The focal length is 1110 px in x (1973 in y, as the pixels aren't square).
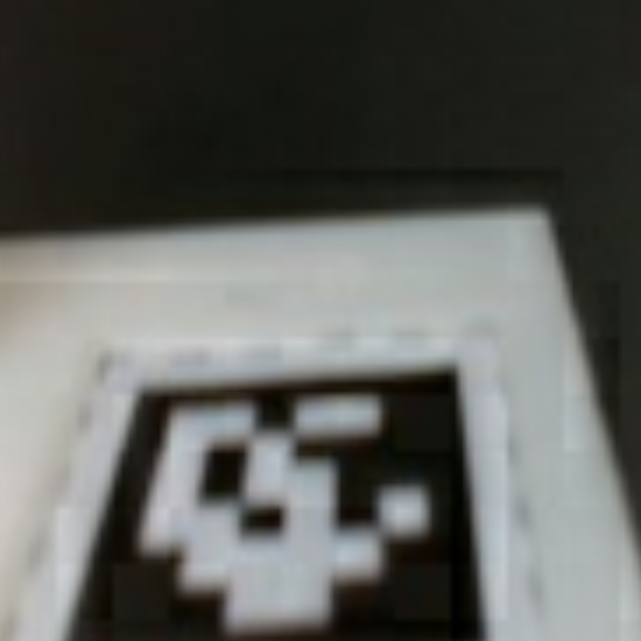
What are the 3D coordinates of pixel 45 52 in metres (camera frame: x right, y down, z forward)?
(-0.034, -0.019, 0.140)

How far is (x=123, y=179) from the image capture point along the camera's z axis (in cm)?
14.3

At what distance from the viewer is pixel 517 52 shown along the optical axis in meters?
0.137

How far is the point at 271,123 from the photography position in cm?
14.0

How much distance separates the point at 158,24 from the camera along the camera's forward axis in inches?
5.45

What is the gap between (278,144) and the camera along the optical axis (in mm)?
141

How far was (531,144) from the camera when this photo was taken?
139 millimetres

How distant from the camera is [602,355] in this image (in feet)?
0.472

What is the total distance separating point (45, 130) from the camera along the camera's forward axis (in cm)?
14.2

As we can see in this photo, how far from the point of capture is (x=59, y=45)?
0.140 m

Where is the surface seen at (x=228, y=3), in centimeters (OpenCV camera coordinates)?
(-1.1, -2.2, 13.8)

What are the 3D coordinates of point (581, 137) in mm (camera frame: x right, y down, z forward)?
(33, -13, 138)
